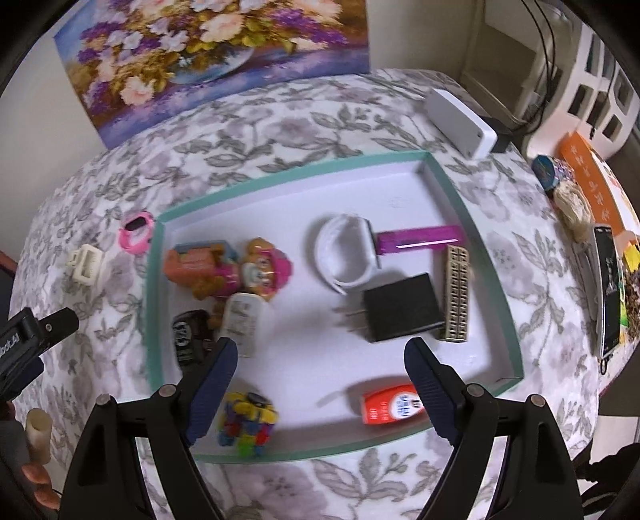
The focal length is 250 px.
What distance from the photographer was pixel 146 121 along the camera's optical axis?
13.08 inches

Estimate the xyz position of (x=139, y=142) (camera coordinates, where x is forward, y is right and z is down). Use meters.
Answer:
(0.330, -0.349, -0.257)

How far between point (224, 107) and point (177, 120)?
0.10 meters

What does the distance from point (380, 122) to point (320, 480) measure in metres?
0.39

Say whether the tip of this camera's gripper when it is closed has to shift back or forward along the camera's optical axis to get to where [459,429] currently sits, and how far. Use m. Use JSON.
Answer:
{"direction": "back", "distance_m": 0.072}

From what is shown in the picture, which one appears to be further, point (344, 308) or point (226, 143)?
point (226, 143)

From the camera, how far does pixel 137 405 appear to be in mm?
60

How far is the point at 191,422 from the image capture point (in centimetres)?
6.0

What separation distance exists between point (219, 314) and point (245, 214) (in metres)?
0.10

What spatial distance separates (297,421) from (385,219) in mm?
186

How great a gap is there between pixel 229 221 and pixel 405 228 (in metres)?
0.17

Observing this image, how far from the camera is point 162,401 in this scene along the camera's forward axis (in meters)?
0.06

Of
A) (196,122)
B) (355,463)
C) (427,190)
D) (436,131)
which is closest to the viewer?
(355,463)

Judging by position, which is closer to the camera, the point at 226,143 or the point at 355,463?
the point at 355,463

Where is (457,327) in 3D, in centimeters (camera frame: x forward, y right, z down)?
(16.3, 10.6, 4.0)

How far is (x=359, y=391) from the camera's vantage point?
166mm

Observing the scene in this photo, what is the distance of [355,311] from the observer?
18.8cm

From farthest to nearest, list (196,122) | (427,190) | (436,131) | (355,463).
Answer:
(196,122), (436,131), (427,190), (355,463)

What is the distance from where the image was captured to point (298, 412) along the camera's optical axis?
0.538 feet

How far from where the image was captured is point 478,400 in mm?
62

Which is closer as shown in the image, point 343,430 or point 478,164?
point 343,430

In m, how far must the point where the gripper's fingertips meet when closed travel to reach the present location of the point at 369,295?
0.05

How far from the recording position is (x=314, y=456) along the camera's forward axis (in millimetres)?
130

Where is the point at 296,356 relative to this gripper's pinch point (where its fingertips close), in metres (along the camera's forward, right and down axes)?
(0.050, -0.018, 0.026)

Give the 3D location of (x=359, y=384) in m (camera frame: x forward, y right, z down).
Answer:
(0.168, 0.030, 0.082)

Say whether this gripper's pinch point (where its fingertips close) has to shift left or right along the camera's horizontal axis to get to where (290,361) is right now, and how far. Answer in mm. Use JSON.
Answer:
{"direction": "left", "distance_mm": 23}

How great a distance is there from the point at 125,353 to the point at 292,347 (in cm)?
19.0
